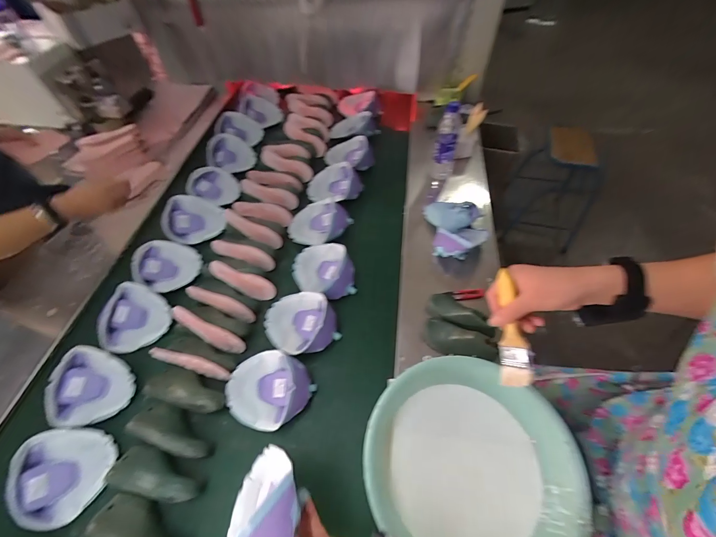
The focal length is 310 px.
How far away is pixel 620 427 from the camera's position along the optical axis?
0.49 metres

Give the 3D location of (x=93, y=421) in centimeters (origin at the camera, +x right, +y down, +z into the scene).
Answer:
(-53.1, 30.6, 62.4)

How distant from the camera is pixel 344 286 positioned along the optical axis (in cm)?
75.8

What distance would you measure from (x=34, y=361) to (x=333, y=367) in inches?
25.92

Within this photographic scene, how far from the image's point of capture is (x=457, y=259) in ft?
2.63

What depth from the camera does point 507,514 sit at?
0.48 meters

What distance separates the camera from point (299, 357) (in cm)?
68.6

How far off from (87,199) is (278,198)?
17.62 inches

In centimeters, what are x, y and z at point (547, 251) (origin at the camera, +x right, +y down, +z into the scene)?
(102.6, -9.4, 168.7)

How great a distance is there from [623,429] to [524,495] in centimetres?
18.5

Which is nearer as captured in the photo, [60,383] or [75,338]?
[60,383]

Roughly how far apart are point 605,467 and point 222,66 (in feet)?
4.90

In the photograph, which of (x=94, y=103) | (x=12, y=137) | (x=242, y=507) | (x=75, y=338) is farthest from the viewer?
(x=94, y=103)

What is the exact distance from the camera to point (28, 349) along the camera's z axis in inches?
27.17

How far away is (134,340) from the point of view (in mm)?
721

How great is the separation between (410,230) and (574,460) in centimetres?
59.6

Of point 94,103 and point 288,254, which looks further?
point 94,103

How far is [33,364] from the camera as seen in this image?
0.68 meters

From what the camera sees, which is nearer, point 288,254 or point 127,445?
point 127,445

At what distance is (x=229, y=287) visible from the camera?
0.80 metres

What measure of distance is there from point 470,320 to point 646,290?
33.1 centimetres

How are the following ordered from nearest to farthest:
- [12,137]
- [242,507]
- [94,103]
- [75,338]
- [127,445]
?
[242,507] < [127,445] < [75,338] < [12,137] < [94,103]

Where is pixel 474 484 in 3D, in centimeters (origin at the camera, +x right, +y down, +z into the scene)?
(18.8, 34.9, 50.3)
